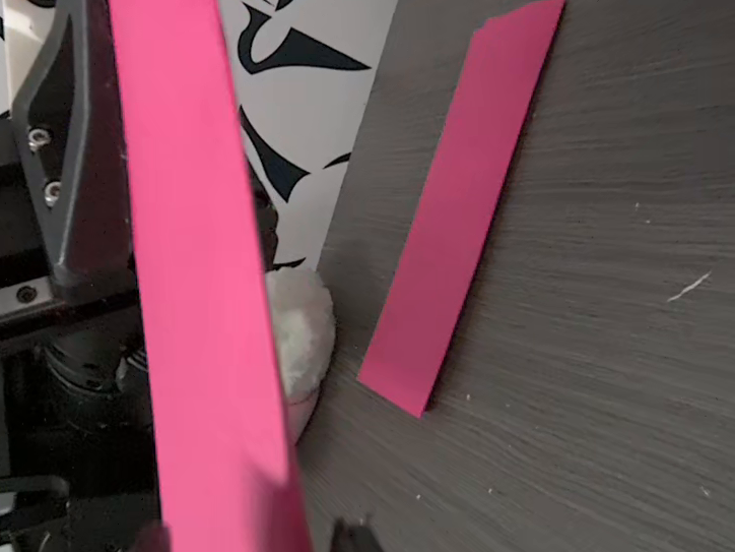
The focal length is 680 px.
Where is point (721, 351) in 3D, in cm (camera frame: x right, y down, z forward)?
(15.6, 2.8, 34.1)

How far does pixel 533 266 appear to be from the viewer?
0.46 m

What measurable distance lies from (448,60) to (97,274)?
51.3 centimetres

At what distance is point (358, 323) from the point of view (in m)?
0.64

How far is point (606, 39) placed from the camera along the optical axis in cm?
45.9

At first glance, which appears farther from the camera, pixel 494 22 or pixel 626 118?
pixel 494 22

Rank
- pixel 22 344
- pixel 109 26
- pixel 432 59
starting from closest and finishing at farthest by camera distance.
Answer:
pixel 109 26
pixel 22 344
pixel 432 59

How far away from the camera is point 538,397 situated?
1.404 feet

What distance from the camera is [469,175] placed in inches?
21.53

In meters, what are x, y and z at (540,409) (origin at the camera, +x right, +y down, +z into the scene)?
(0.096, 0.068, 0.426)

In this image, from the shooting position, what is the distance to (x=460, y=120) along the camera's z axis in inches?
22.75

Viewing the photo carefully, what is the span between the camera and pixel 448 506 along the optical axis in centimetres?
47.2

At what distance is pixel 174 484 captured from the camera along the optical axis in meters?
0.14

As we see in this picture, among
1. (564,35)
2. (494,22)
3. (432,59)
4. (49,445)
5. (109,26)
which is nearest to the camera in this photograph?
(109,26)

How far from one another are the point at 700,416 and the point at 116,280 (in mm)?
274

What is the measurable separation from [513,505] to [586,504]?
0.05 m

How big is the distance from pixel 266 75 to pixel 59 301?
0.60 meters

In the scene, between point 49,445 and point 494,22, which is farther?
point 494,22

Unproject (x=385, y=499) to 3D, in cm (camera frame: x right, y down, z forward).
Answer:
(0.8, 14.7, 53.1)

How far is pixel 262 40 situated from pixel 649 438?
0.56 meters

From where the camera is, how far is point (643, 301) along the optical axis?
0.38 meters

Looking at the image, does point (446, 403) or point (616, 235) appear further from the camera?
point (446, 403)

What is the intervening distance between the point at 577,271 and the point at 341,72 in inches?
17.86
